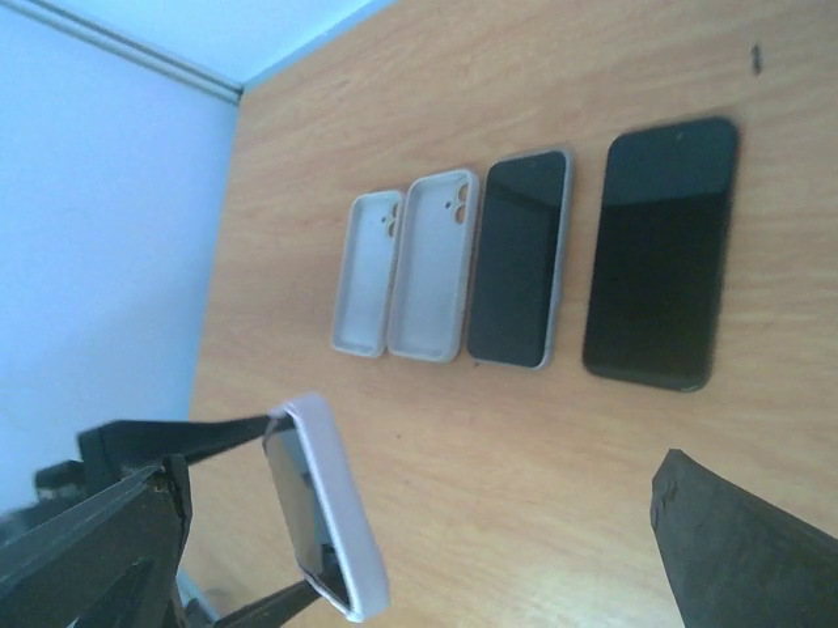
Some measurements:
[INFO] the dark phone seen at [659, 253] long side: 0.146 metres
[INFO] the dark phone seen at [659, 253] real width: 0.070 metres
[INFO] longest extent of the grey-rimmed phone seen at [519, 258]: 0.146 metres
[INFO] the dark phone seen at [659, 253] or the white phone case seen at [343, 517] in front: The white phone case
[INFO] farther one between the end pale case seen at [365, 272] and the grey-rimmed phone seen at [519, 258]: The end pale case
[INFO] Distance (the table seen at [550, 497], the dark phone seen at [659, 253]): 0.160 metres
